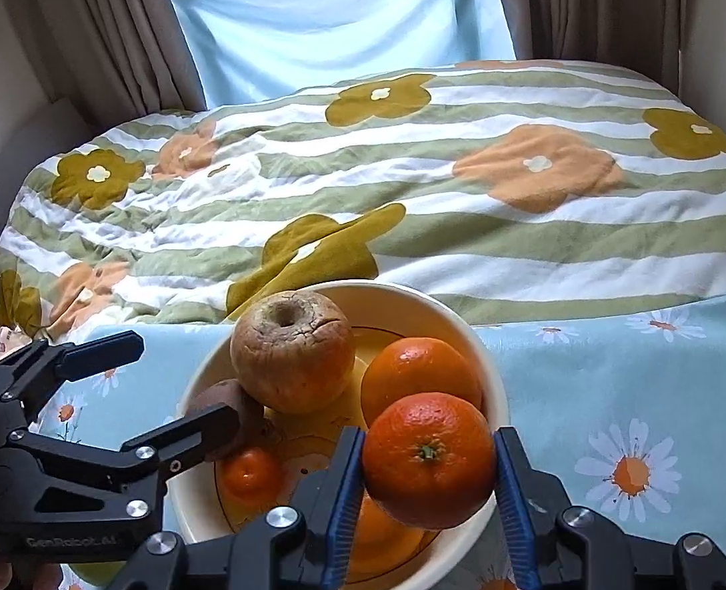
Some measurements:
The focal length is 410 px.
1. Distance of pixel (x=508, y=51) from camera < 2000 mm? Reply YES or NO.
YES
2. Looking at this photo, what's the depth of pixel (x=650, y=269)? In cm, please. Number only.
44.2
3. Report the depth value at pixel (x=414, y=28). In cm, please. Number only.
117.9
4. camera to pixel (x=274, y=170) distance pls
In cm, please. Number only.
85.3
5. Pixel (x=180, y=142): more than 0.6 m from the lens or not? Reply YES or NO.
YES
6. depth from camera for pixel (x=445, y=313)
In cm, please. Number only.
22.9
